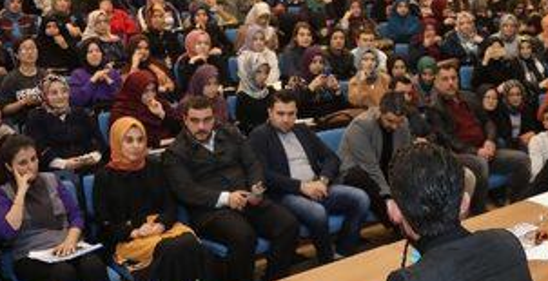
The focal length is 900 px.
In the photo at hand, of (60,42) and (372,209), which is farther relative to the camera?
(60,42)

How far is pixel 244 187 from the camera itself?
5259 mm

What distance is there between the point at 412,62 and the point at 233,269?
198 inches

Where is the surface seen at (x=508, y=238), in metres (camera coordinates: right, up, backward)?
(0.61, -0.25, -2.29)

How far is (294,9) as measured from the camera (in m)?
11.4

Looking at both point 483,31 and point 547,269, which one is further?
point 483,31

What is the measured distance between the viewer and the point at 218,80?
25.4 feet

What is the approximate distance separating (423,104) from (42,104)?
8.80ft

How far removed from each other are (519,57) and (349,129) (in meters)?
3.34

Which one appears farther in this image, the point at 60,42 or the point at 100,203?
the point at 60,42

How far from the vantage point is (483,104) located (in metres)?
6.94

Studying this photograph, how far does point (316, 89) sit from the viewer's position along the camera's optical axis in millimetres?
7707

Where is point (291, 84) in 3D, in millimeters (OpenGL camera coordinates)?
(152, 486, -7827)

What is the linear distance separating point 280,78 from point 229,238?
4032 millimetres

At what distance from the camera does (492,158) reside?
649 centimetres

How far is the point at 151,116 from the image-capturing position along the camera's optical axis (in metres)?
6.53

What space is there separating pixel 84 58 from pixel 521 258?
607cm

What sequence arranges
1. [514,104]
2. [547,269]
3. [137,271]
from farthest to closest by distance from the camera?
[514,104] → [137,271] → [547,269]

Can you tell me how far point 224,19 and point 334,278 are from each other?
7765 millimetres

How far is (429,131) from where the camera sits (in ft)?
20.8

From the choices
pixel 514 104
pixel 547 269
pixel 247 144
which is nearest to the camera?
pixel 547 269

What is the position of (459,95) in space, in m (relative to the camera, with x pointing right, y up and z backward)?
(1.42, 0.35, -6.79)

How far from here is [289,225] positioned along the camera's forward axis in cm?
506
